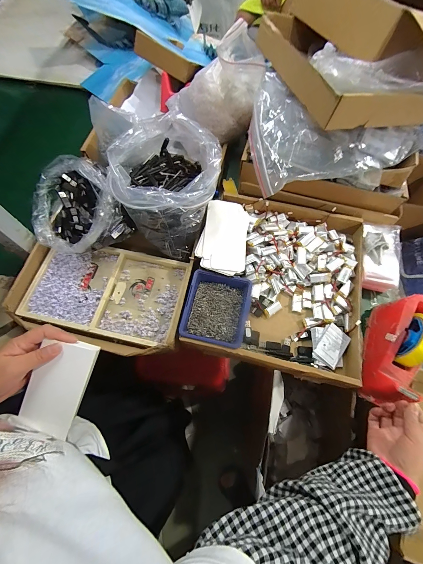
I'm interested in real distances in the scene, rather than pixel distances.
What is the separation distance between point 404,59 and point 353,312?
1.506 ft

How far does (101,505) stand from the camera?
206 millimetres

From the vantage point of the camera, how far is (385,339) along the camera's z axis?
46.3cm

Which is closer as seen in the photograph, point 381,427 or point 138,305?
point 381,427

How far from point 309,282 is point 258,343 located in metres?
0.18

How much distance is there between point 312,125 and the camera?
509mm

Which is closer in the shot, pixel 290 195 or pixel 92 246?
pixel 92 246

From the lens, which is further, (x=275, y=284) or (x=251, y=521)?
(x=275, y=284)

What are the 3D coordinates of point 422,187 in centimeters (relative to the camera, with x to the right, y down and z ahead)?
(105.3, -47.0, 123.2)

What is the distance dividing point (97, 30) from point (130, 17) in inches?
5.70

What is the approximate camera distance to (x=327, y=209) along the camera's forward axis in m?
0.60

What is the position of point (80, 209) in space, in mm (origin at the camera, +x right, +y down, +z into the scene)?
(-315, -174, 594)

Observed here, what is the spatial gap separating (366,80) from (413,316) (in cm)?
42.6

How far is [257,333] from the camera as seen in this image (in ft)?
1.72

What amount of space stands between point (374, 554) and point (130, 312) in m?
0.50

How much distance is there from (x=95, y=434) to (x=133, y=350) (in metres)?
0.14

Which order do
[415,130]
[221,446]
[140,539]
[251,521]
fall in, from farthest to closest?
[221,446] > [415,130] > [251,521] > [140,539]

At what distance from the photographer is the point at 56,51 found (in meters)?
0.96

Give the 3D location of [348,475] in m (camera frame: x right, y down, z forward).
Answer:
(0.180, 0.256, 0.326)

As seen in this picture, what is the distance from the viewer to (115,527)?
192mm

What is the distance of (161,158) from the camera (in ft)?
1.86

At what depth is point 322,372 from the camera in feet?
1.48

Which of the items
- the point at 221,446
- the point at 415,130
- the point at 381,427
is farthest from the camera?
the point at 221,446
